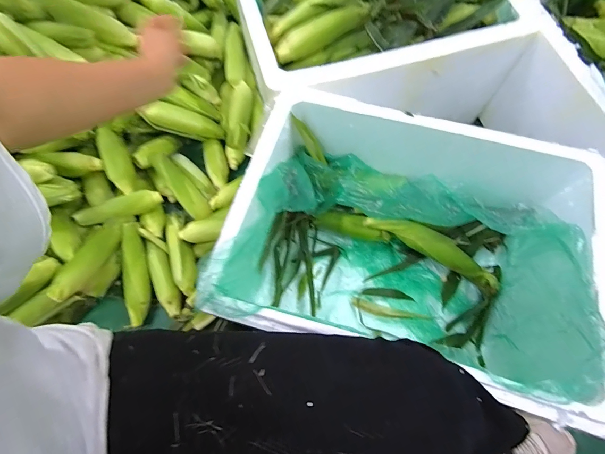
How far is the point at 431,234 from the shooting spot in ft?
2.354

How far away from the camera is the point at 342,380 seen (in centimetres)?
30.3

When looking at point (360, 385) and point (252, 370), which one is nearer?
point (360, 385)

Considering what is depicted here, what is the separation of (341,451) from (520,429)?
332 millimetres

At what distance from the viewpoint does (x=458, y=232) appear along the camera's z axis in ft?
2.448

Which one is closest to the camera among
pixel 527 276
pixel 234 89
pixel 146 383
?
pixel 146 383

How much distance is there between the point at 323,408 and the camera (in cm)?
29.0

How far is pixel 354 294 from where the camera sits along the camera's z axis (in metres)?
0.746

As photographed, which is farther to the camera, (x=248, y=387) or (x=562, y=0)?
(x=562, y=0)

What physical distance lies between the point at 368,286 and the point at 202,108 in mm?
675

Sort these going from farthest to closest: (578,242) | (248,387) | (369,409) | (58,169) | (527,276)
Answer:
(58,169), (527,276), (578,242), (248,387), (369,409)

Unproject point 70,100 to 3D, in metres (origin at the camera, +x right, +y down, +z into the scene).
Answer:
(-0.273, -0.149, 0.371)

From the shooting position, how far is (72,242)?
75.8 cm

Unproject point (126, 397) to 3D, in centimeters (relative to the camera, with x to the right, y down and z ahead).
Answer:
(-19.6, 19.0, 35.0)

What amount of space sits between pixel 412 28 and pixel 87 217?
34.10 inches

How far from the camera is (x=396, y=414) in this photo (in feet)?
0.929

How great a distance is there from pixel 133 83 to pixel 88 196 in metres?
0.504

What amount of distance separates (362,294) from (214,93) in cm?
69.8

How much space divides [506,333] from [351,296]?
1.063ft

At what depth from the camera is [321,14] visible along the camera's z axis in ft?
2.264

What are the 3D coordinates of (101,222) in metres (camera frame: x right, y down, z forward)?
(-0.511, -0.012, 0.802)

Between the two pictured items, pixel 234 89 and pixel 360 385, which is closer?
pixel 360 385

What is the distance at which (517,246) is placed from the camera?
0.683 m
